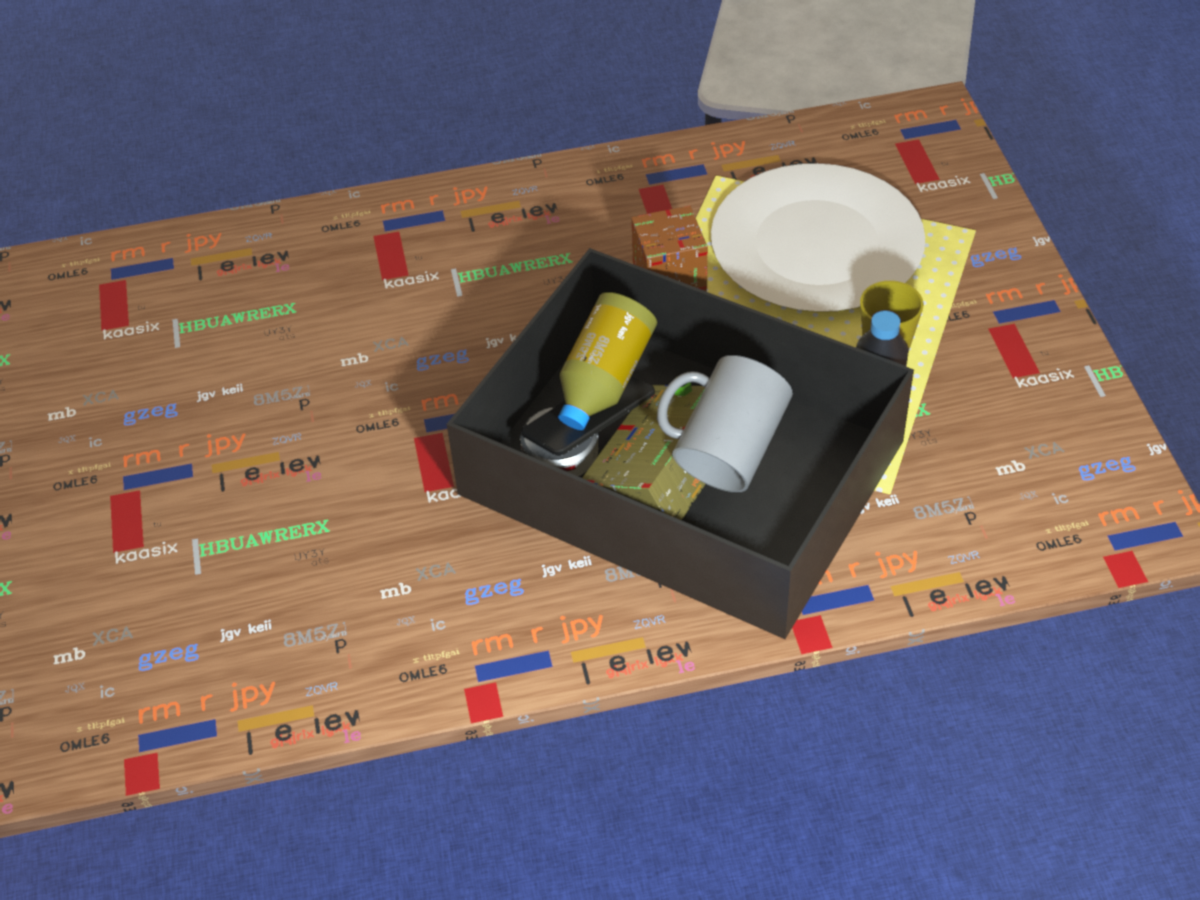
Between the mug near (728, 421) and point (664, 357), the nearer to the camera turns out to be the mug near (728, 421).
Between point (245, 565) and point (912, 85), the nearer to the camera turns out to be point (245, 565).
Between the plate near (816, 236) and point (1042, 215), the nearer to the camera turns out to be the plate near (816, 236).
